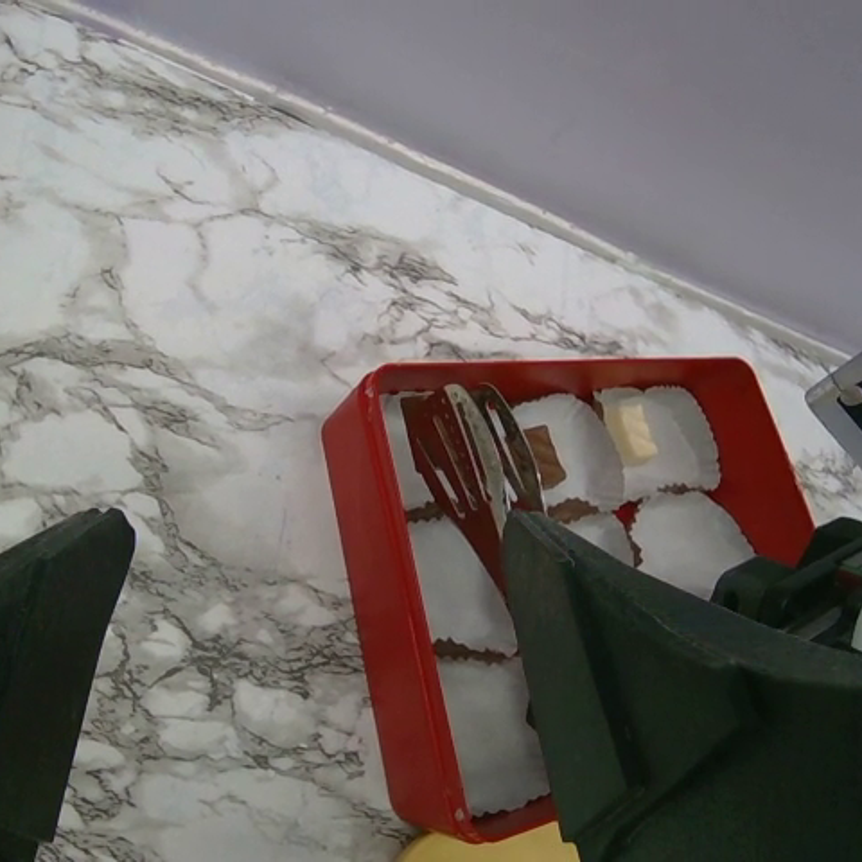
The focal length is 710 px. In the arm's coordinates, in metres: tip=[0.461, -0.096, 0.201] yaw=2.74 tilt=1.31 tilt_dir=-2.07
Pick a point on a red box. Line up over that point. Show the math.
Red box: pixel (760, 494)
Going straight down, the gripper lands at: (178, 642)
Offset right in the image ≈ 0.317 m
Offset up in the image ≈ 0.091 m
Image right, in the arm's axes = (cos(yaw), sin(yaw)) = (cos(2.74), sin(2.74)) = (-0.920, 0.391)
Image up, in the arm's axes = (-sin(yaw), cos(yaw)) = (-0.391, -0.920)
Move = offset right · image right + offset up · image up = 0.317 · (-0.920, 0.391) + 0.091 · (-0.391, -0.920) = (-0.327, 0.040) m
Goal = tip + move = (0.461, -0.096) + (-0.327, 0.040) = (0.134, -0.056) m
Distance to move = √((-0.327)² + 0.040²) = 0.329 m
Lined up to begin with (within 0.02 m)? 0.329 ≥ 0.02, so no
